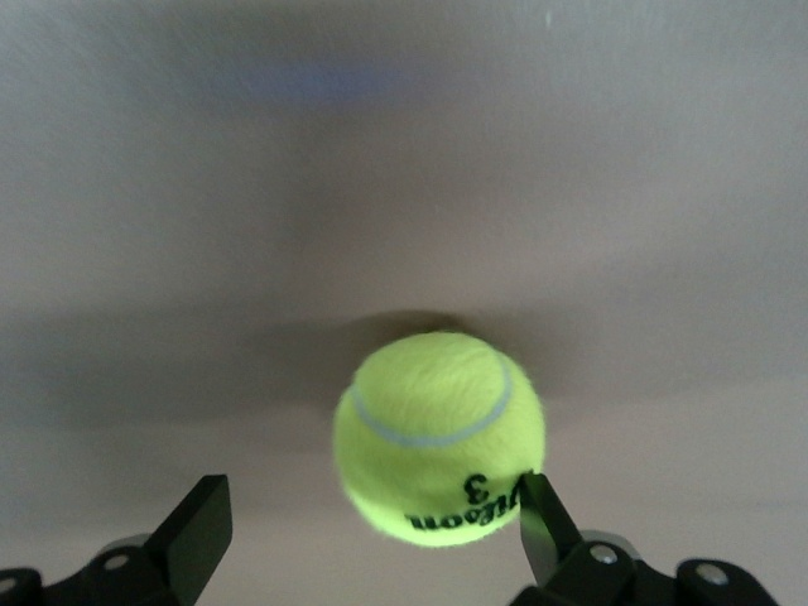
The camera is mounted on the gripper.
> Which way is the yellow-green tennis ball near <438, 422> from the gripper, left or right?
right
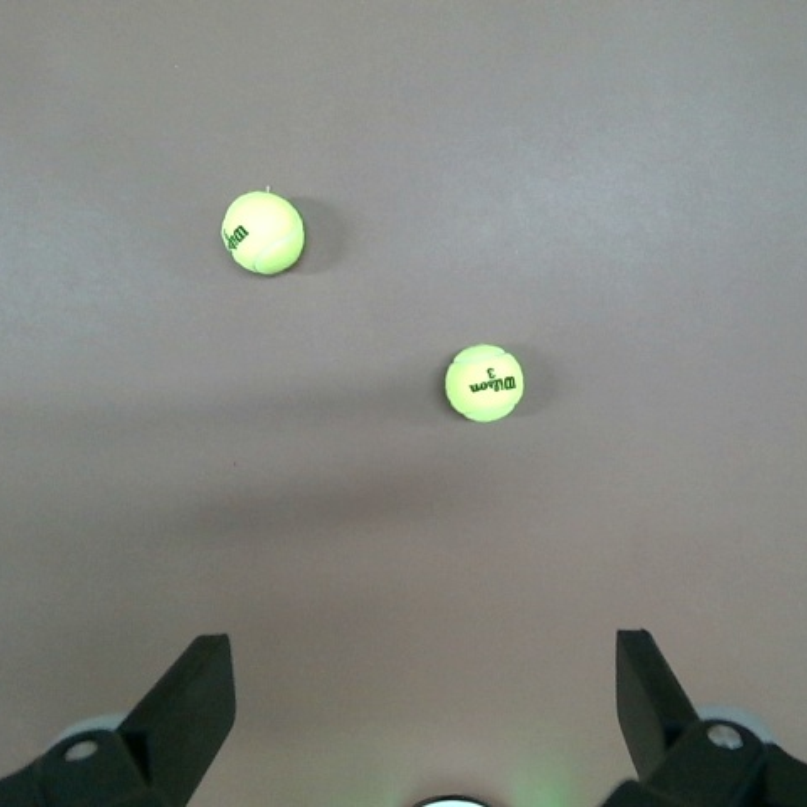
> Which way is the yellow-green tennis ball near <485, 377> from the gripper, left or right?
right
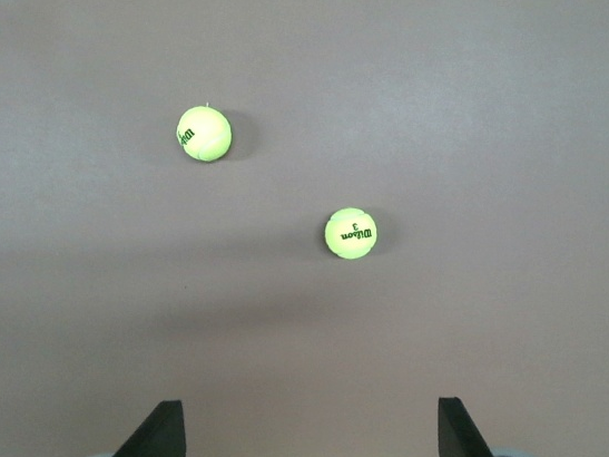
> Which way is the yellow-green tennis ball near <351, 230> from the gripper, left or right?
right
